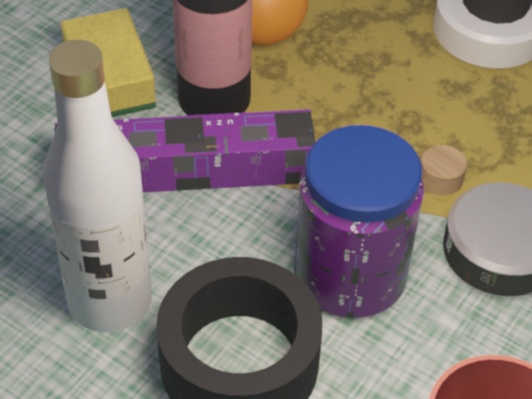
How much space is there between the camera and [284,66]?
0.99 m

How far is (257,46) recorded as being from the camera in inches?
39.45

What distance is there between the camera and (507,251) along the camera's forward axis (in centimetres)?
82.0

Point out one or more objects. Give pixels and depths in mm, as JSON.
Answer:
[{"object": "box", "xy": [220, 149], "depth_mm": 869}]

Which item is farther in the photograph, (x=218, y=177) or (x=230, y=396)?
(x=218, y=177)

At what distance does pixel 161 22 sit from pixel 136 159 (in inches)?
12.71

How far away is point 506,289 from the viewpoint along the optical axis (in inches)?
32.51

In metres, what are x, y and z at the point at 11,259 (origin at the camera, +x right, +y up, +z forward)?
(-0.185, -0.044, 0.851)

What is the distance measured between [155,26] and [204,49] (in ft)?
0.49

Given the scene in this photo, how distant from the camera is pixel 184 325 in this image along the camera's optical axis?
781 millimetres

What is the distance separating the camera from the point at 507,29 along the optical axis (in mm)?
970

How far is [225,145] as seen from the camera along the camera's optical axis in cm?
87.2

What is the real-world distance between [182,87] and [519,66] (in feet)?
0.95

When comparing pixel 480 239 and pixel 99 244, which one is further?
pixel 480 239

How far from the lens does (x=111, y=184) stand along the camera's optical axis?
0.70m

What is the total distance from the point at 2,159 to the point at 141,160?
0.12 m

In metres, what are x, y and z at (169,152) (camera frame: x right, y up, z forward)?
(-0.071, 0.035, 0.866)

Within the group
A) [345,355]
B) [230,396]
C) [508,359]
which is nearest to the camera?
[508,359]
